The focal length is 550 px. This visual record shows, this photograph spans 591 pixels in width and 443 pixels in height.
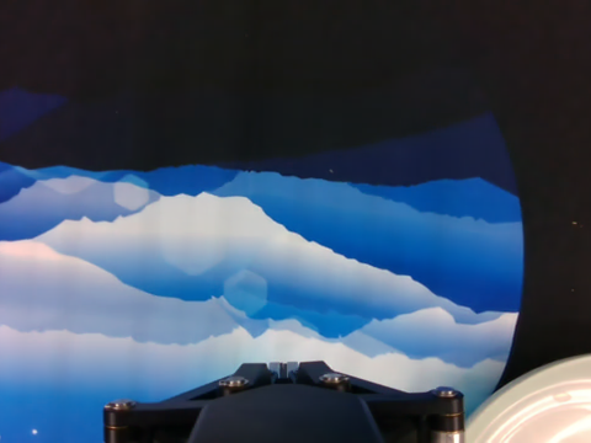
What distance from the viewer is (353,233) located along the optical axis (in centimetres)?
31.1

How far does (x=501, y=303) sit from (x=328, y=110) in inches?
5.83

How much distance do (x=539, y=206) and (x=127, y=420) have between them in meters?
0.265

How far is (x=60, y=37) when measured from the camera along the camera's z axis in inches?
11.41

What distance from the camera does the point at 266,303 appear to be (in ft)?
1.024

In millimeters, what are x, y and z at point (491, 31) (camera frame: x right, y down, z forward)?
(106, -102, 304)

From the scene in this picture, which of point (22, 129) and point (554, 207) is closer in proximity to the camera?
point (22, 129)

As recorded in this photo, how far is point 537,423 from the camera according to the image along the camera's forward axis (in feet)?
1.056

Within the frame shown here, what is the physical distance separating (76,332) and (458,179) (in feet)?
0.750

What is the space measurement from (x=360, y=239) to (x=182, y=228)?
9.9 cm

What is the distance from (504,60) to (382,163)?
0.085 meters

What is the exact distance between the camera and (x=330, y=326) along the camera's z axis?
31.6 cm

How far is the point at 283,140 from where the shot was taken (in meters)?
0.303

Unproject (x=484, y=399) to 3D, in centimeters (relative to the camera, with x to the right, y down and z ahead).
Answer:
(11.0, 10.4, 32.6)

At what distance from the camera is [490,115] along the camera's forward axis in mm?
309

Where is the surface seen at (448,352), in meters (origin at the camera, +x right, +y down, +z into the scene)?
(0.088, 0.076, 0.322)

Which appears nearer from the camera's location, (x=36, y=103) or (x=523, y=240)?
(x=36, y=103)

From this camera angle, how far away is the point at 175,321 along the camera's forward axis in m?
0.310

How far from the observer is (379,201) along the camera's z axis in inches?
12.21

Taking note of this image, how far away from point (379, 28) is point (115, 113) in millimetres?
148
